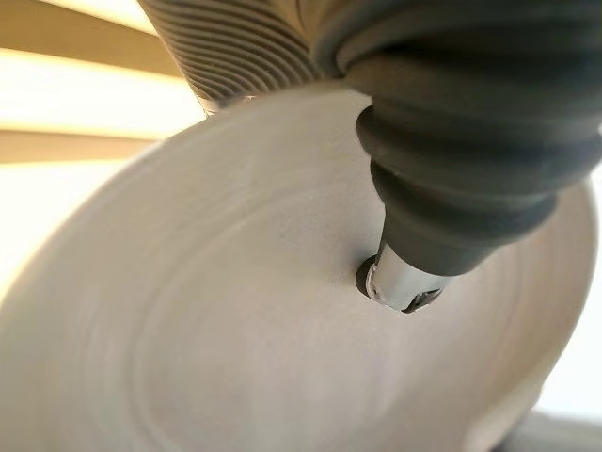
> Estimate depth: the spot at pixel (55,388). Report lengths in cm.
That's 8.1 centimeters.
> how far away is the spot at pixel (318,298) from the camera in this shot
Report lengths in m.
It's roughly 0.126 meters from the lens.
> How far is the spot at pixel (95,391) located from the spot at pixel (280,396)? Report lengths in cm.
approx 7.7 centimeters
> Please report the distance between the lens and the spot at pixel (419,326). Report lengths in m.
Roughly 0.154 meters from the viewpoint.
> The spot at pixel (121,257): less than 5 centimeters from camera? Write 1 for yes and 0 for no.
0
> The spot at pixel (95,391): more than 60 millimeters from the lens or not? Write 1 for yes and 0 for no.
1
